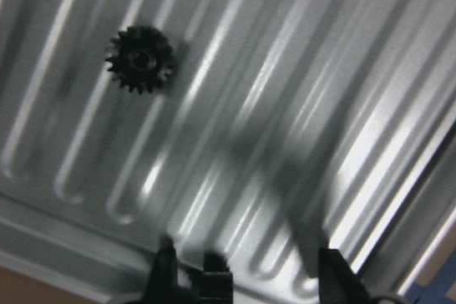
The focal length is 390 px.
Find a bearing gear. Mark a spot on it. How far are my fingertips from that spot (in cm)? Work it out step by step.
Where the fingertips would meet: at (247, 270), depth ≈ 16.0 cm
Bearing gear: at (142, 59), depth ≈ 12.2 cm
Ahead = object depth − fingertip depth = 12.2 − 16.0 = -3.8 cm
Right of the fingertips ≈ -3.6 cm
Down from the fingertips ≈ -8.0 cm
Total distance = √(ahead² + right² + down²) = √((-3.8)² + (-3.6)² + (-8.0)²) = 9.6 cm
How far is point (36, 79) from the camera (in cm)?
13.2
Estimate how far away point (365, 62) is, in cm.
13.5
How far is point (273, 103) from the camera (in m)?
0.137
